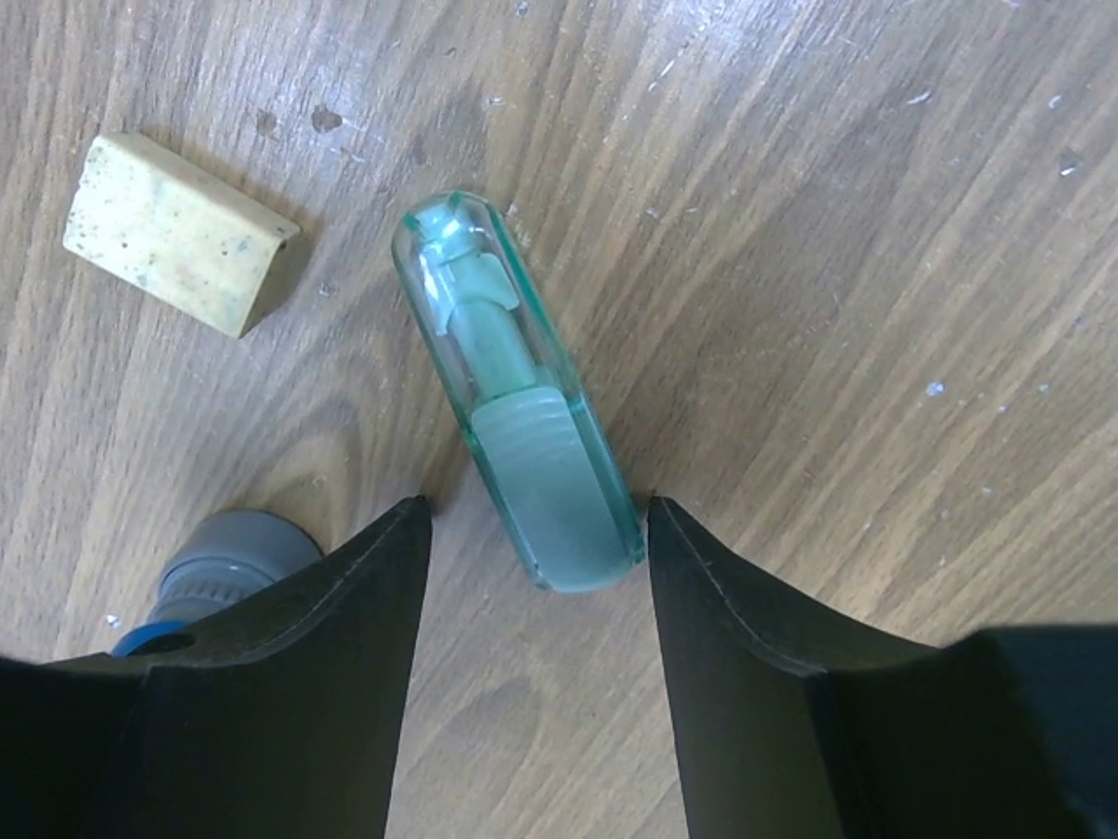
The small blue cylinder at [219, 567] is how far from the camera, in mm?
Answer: 140 mm
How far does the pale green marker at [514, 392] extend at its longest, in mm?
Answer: 83 mm
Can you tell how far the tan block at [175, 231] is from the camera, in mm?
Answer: 115 mm
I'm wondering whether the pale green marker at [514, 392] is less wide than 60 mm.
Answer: Yep
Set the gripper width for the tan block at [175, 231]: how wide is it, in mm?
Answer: 24 mm
